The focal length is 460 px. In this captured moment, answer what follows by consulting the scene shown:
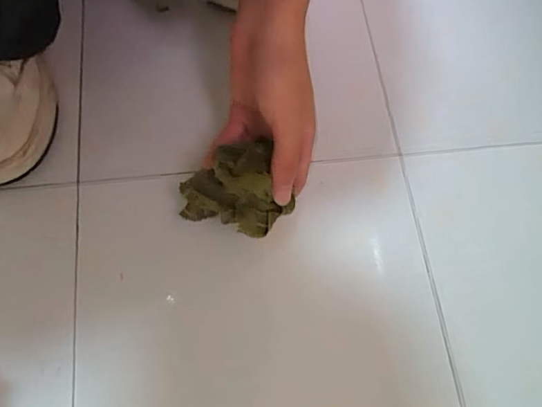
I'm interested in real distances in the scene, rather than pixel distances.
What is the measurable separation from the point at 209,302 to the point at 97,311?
0.308 feet

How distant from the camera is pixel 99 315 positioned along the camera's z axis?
0.38 meters

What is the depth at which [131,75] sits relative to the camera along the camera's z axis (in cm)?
46.0

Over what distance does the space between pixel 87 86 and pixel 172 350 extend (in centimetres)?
26.5

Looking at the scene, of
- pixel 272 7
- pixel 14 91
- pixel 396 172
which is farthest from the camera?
pixel 396 172

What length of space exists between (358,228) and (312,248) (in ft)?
0.15

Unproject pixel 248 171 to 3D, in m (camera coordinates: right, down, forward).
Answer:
(-0.017, -0.024, 0.338)

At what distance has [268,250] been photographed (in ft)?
1.38

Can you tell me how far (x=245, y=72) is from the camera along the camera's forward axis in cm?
34.5

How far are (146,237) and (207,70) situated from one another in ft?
0.59

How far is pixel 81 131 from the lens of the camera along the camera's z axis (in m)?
0.43

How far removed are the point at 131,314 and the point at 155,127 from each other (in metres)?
0.18

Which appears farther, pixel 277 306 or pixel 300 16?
pixel 277 306

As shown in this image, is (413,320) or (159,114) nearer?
(413,320)

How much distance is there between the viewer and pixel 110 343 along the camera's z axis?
377mm

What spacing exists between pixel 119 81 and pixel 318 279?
274 millimetres

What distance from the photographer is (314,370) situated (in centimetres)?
39.1

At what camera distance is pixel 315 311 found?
40.6 cm

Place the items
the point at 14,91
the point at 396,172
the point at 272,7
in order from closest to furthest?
the point at 272,7
the point at 14,91
the point at 396,172

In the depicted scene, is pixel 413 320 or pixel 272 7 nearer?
pixel 272 7

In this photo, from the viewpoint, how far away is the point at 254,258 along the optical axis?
0.42m

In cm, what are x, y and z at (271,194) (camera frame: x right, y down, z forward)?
(0.0, -0.7, 35.3)

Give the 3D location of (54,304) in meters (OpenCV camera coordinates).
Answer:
(-0.179, 0.084, 0.379)
